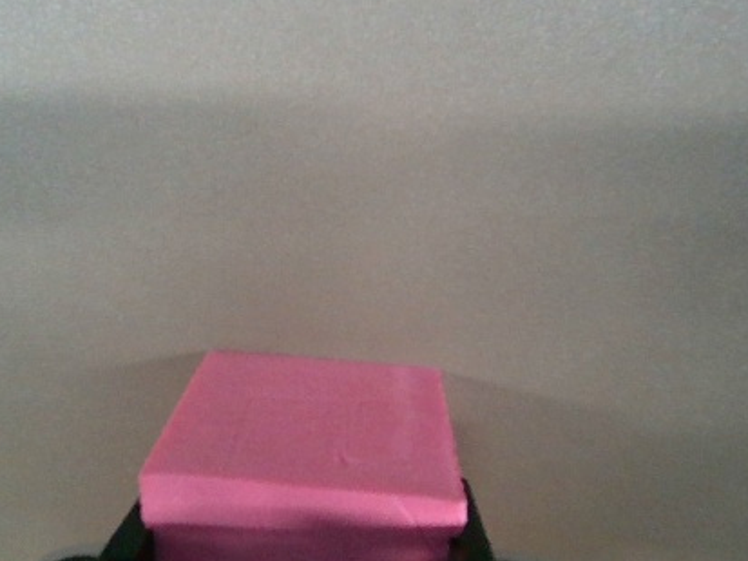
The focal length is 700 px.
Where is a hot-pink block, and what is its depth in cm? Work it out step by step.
Pixel: (301, 491)
Edges: (147, 523), (462, 523)
Size in the image = 462 − 147 = 315 px
Physical size ≈ 5.9 cm
Depth = focal length × physical size ÷ size in the image = 700 × 5.9 ÷ 315 = 13.1 cm
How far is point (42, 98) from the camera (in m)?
0.161
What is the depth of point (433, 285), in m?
0.171
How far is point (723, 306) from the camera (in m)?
0.169
